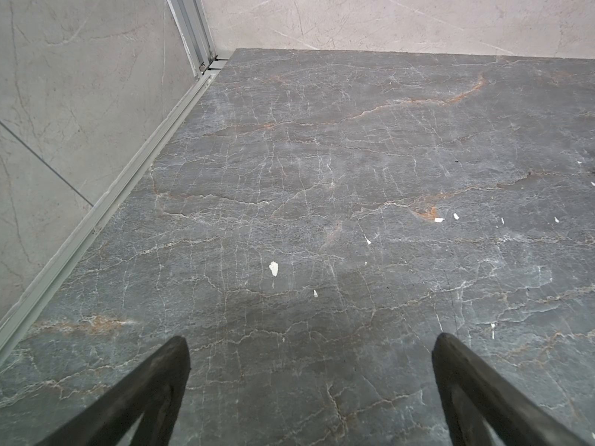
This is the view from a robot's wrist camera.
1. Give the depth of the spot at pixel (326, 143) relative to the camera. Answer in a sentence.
The depth of the spot at pixel (326, 143) is 24.6 centimeters.
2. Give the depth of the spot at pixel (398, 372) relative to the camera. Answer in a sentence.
The depth of the spot at pixel (398, 372) is 13.9 centimeters.
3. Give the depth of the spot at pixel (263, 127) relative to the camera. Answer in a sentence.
The depth of the spot at pixel (263, 127) is 27.0 centimeters.
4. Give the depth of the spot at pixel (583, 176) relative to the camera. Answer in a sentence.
The depth of the spot at pixel (583, 176) is 19.6 centimeters.
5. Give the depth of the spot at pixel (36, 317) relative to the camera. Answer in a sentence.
The depth of the spot at pixel (36, 317) is 17.8 centimeters.
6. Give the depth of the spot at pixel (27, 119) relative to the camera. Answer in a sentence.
The depth of the spot at pixel (27, 119) is 22.7 centimeters.
